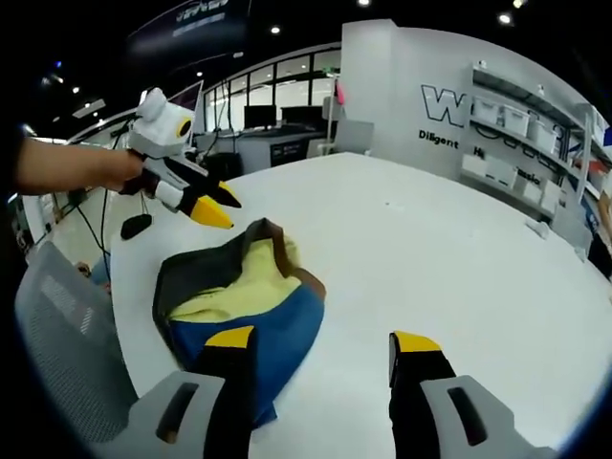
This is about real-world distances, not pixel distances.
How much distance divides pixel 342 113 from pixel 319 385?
9.109ft

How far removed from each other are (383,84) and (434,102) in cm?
66.5

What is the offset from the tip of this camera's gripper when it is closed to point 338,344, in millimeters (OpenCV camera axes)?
(10, 54, 59)

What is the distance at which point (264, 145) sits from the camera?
200.1cm

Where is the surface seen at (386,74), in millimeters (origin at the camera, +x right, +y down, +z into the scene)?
(844, -1994, 1729)

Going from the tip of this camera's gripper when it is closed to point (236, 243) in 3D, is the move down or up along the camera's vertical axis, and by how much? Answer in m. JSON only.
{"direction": "up", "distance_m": 0.049}

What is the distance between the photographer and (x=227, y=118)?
4.751m

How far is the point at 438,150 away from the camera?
2.006 metres

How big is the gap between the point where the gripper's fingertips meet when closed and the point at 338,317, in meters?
0.096

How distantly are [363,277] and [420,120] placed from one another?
2.583 m

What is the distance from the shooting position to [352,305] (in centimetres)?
23.1

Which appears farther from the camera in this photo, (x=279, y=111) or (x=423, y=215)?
(x=279, y=111)

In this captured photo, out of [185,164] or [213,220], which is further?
[185,164]

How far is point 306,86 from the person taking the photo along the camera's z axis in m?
3.086

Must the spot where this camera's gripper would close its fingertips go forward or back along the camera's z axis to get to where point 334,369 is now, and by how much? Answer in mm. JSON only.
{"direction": "forward", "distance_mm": 36}

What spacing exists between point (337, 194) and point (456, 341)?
437 mm

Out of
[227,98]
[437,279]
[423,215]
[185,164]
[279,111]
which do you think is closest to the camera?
[185,164]

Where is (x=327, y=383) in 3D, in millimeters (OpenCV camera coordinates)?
(10, 134, 151)

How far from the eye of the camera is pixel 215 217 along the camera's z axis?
0.629 ft

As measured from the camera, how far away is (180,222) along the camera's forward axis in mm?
386

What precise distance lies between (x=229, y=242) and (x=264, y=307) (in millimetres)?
142

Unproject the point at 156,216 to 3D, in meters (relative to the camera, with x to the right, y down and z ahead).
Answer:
(-0.431, -0.059, 0.413)

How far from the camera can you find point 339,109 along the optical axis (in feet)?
7.288

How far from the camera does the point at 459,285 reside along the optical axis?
0.824ft

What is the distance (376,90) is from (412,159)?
3.295 feet

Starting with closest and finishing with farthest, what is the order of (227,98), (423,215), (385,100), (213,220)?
(213,220) < (423,215) < (385,100) < (227,98)
